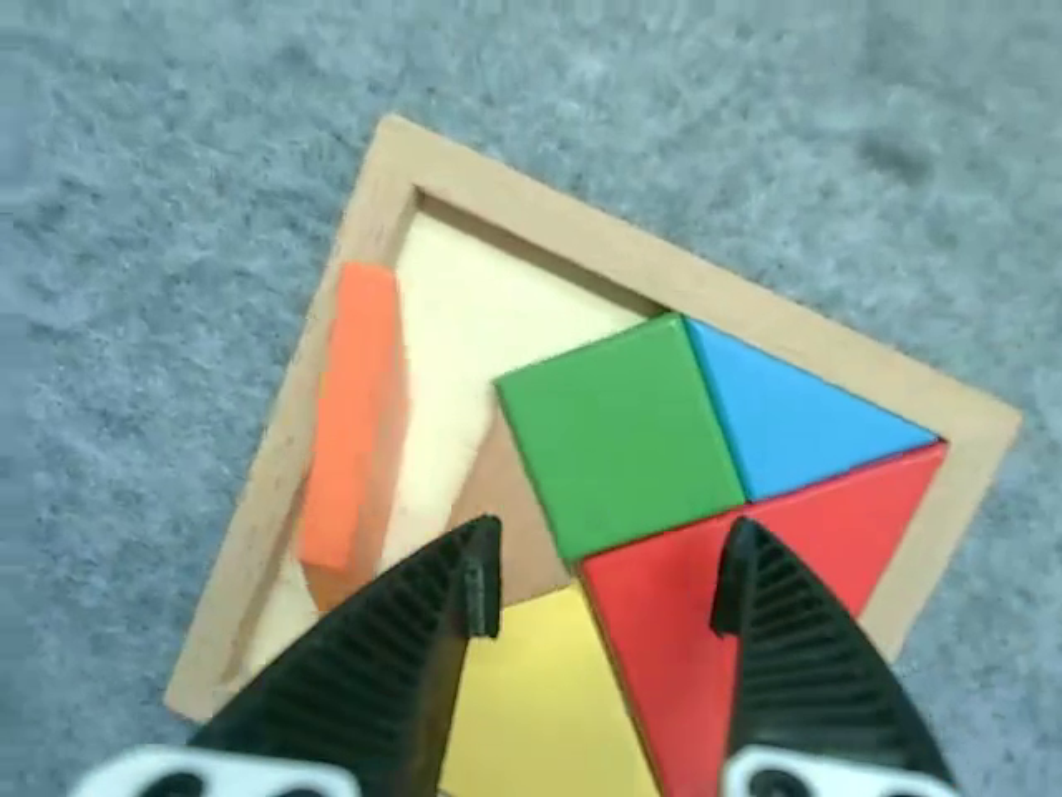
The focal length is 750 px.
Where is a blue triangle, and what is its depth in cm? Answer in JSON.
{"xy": [798, 430], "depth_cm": 13.0}
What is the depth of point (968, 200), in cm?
13.2
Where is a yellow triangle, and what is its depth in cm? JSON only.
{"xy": [543, 726], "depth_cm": 14.0}
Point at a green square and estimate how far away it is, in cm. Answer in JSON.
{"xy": [614, 422], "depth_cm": 13.0}
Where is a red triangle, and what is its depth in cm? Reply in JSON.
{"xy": [651, 588], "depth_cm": 13.5}
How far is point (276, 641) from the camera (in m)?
0.149
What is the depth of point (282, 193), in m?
0.138
